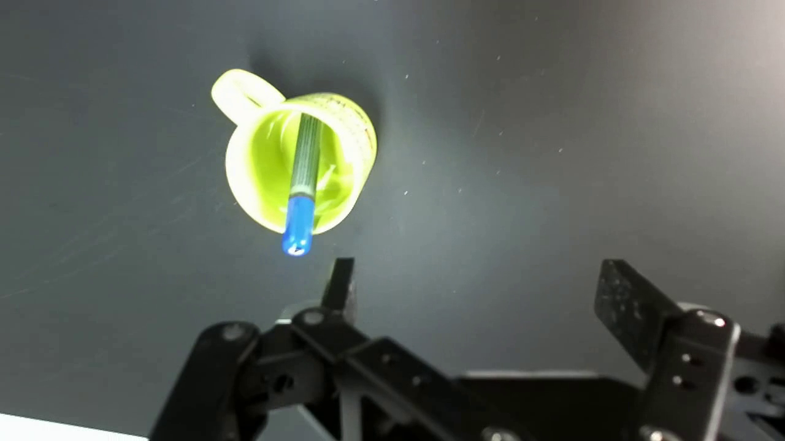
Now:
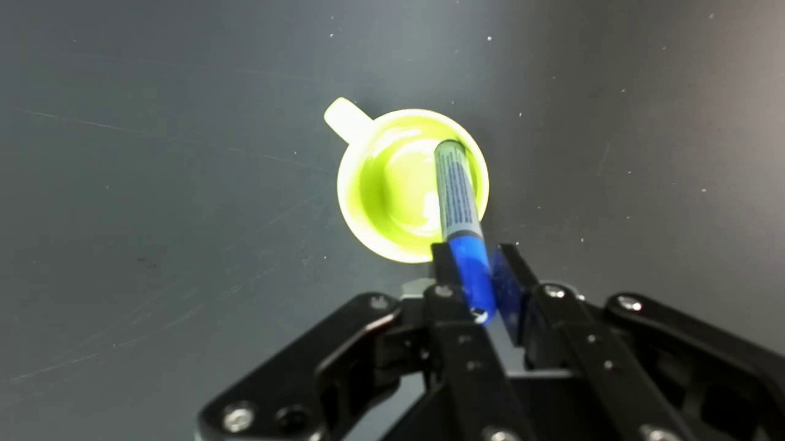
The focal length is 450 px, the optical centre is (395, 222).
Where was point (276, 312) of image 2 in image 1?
[196, 249]
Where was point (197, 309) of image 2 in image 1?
[121, 247]
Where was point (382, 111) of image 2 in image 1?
[279, 69]
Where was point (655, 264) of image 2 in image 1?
[516, 209]
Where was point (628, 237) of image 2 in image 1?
[496, 187]
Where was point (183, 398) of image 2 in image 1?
[122, 320]
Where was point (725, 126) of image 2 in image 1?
[580, 94]
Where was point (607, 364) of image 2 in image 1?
on the gripper
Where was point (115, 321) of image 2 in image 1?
[43, 258]
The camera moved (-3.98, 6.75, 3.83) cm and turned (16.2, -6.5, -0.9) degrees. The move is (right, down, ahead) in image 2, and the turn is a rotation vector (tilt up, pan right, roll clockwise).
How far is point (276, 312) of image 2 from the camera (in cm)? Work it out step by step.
Match in image 1: (196, 249)
Lens distortion: small
Without the rotation = (196, 249) rotated by (-16.2, 6.5, 0.9) degrees = (244, 376)
Disparity in y = 376 - 312 = 64 px
Pixels from centre = 376 - 222 = 154 px
Depth = (focal length × move down - pixels from centre × move ahead) / disparity = (450 × 6.75 - 154 × 3.83) / 64 = (3037.5 - 589.82) / 64 = 2447.68 / 64 = 38.2 cm
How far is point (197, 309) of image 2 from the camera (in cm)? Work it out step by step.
Match in image 1: (121, 247)
Lens distortion: small
Without the rotation = (121, 247) rotated by (-16.2, 6.5, 0.9) degrees = (173, 371)
Disparity in y = 371 - 309 = 62 px
Pixels from centre = 371 - 222 = 149 px
Depth = (focal length × move down - pixels from centre × move ahead) / disparity = (450 × 6.75 - 149 × 3.83) / 62 = (3037.5 - 570.67) / 62 = 2466.83 / 62 = 39.8 cm
